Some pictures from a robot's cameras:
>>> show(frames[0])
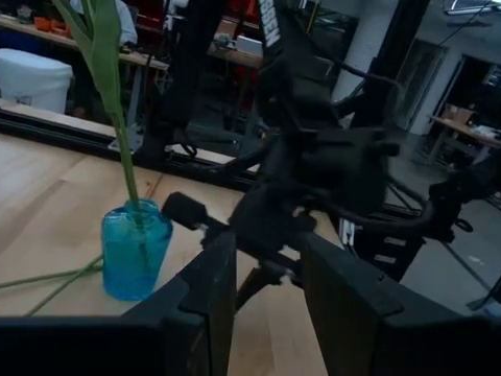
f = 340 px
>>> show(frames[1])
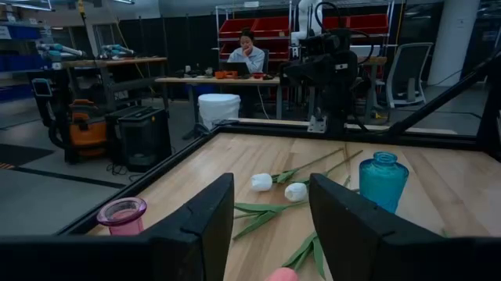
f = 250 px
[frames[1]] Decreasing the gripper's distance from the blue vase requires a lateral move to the right.
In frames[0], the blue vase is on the left.
